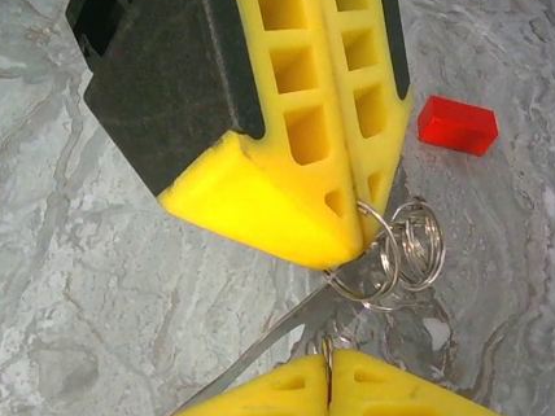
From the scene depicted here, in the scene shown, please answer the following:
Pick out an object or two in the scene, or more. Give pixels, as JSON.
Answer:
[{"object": "keyring", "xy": [400, 246]}]

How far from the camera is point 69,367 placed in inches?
10.85

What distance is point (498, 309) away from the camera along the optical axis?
13.56 inches

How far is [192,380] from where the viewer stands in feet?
0.928

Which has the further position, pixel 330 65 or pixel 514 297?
pixel 514 297

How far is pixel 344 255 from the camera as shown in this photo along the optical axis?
0.102 metres

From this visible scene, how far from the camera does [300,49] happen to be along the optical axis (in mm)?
90

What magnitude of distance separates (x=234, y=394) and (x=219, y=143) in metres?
0.040

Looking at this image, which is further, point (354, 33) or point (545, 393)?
point (545, 393)

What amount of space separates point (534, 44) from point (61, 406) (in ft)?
1.900

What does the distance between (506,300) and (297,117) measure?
0.314 m

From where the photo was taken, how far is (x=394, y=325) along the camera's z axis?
323 millimetres

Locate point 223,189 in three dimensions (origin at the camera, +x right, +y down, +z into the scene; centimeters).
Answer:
(-0.9, -0.3, 9.2)

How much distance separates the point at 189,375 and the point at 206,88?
0.232m

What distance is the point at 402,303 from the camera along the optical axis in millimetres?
331

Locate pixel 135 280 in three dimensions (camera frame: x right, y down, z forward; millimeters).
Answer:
(-83, 43, 309)

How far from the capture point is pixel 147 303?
0.302 m

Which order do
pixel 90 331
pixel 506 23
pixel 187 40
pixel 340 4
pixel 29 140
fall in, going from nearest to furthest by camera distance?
1. pixel 187 40
2. pixel 340 4
3. pixel 90 331
4. pixel 29 140
5. pixel 506 23
